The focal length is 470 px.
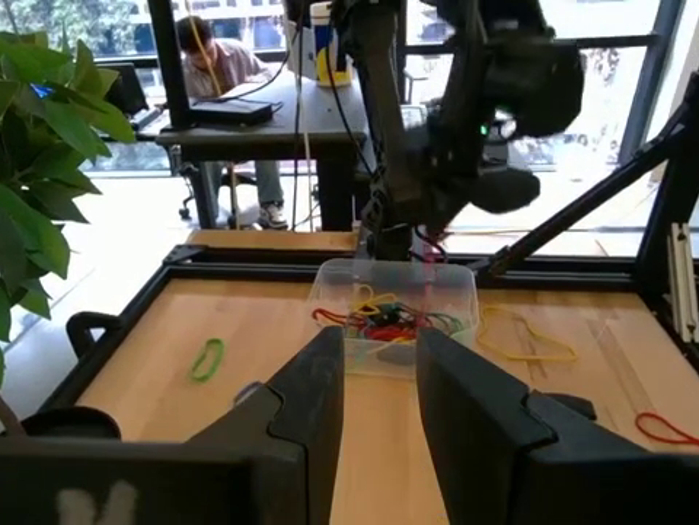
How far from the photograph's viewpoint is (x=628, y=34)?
3.070 meters

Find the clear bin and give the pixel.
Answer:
[396,286]

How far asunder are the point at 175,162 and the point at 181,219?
2.202 meters

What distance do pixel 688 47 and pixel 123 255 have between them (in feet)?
11.681

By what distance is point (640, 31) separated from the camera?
3.052 meters

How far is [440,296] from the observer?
660 millimetres

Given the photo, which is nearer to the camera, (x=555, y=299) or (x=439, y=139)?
(x=439, y=139)

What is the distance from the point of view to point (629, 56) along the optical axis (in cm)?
309.9

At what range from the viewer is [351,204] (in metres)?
1.018

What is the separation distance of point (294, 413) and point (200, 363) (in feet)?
1.849

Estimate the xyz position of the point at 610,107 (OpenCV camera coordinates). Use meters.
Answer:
(1.756, -1.044, 3.259)

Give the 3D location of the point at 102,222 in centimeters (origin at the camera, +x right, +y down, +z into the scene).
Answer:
(-168.8, -27.5, 313.1)

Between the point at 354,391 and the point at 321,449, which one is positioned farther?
the point at 354,391

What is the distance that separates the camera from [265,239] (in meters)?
0.854

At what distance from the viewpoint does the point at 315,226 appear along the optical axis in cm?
102.4

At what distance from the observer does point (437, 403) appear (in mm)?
90

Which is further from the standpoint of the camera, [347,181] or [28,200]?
[347,181]

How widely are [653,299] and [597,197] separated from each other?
17.7 centimetres
